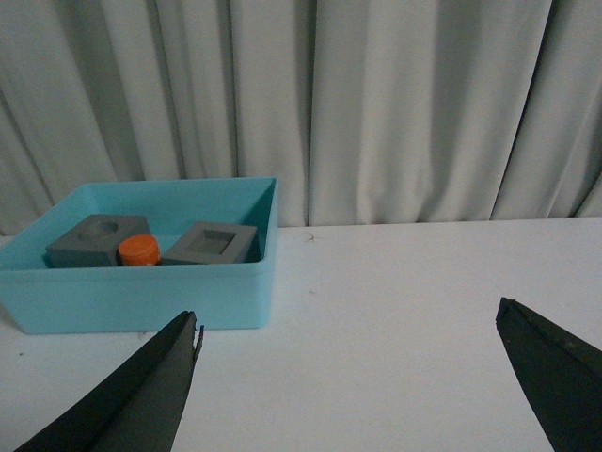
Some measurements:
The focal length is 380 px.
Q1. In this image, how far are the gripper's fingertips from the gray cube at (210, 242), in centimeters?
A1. 40.6 cm

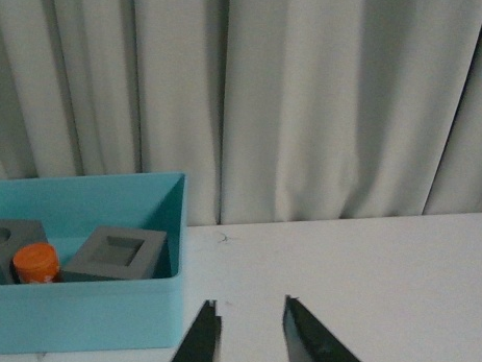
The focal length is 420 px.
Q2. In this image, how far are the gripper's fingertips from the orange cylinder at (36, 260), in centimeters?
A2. 40.6 cm

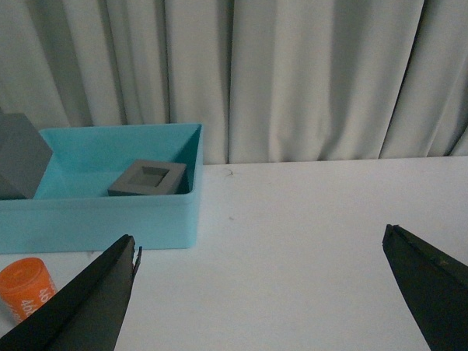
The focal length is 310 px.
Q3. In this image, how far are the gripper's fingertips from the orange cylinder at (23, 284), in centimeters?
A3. 30.5 cm

